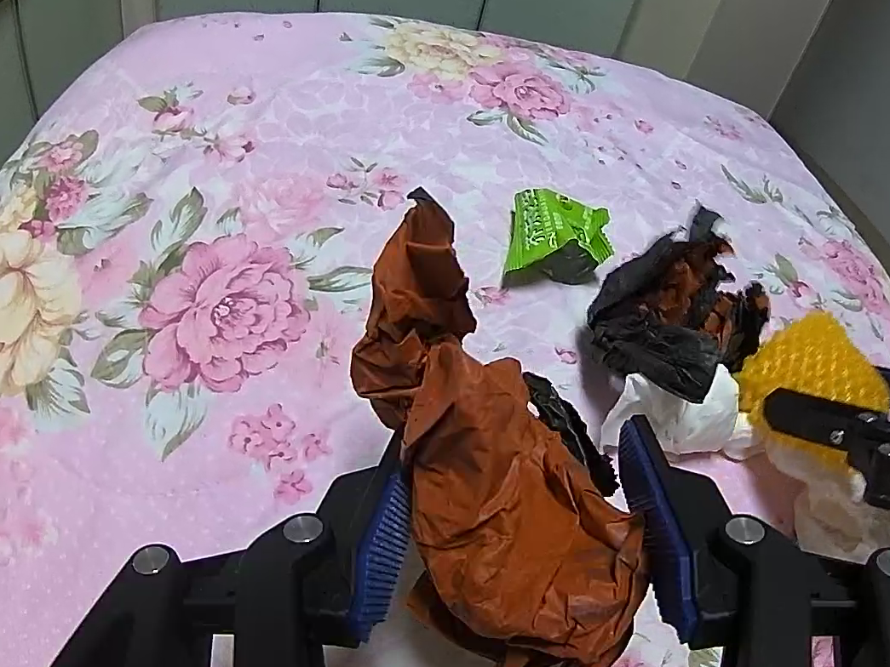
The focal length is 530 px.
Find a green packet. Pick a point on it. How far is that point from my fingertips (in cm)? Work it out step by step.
Where the fingertips would meet: at (517, 440), depth: about 13.1 cm
Green packet: at (559, 235), depth: about 23.7 cm
Forward = object depth - fingertip depth = 23.7 - 13.1 = 10.6 cm
Right of the fingertips: about 1.9 cm
Down from the fingertips: about -6.6 cm
Total distance = sqrt(forward^2 + right^2 + down^2) = sqrt(10.6^2 + 1.9^2 + (-6.6)^2) = 12.6 cm
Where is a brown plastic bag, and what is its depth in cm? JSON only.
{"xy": [536, 577], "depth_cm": 8.2}
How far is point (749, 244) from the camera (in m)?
0.329
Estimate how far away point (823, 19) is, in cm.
191.0
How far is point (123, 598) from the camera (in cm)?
5.0
